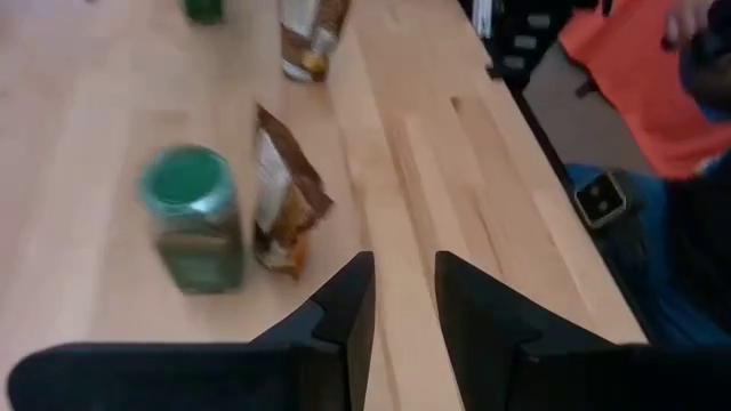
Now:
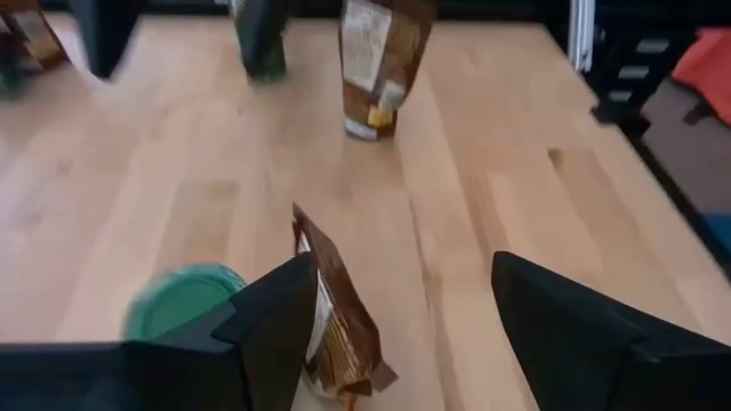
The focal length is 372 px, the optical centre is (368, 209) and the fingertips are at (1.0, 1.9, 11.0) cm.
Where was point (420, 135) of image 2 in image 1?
[348, 79]
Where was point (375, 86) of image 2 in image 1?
[311, 33]
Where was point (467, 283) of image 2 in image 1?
[385, 194]
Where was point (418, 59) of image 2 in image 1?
[346, 11]
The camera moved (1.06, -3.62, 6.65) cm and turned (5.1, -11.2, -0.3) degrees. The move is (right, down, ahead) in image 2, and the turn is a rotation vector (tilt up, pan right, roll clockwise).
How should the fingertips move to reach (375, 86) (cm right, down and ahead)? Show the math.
Same point in image 1: (311, 33)
Lens distortion: small, but the shift is too small to rely on once the turn is undone
Estimated depth ~ 31.2 cm
Right of the camera = (x - centre x) * depth / focal length = (375 - 368) * 31.2 / 372 = 0.6 cm
Down from the camera = (y - centre y) * depth / focal length = (86 - 209) * 31.2 / 372 = -10.3 cm
Offset = (right, down, depth) - fingertips = (0.6, -10.3, 31.2) - (1.0, 1.9, 11.0) = (-0.4, -12.2, 20.2) cm
Between the fingers? no
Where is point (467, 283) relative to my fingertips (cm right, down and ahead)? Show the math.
Same point in image 1: (385, 194)
Lens distortion: small
Without the rotation = (385, 194) rotated by (-5.1, 11.2, 0.3) degrees = (460, 228)
Shift in y = 228 - 283 = -55 px
Pixels from centre = 228 - 209 = 19 px
Depth = (focal length * move down - pixels from centre * move ahead) / shift = (372 * (-3.62) - 19 * 6.65) / (-55) = (-1346.64 - 126.35) / (-55) = -1472.99 / (-55) = 26.8 cm
Right of the camera = (x - centre x) * depth / focal length = (467 - 368) * 26.8 / 372 = 7.1 cm
Down from the camera = (y - centre y) * depth / focal length = (283 - 209) * 26.8 / 372 = 5.3 cm
Offset = (right, down, depth) - fingertips = (7.1, 5.3, 26.8) - (1.0, 1.9, 11.0) = (6.1, 3.4, 15.8) cm
Between the fingers? no
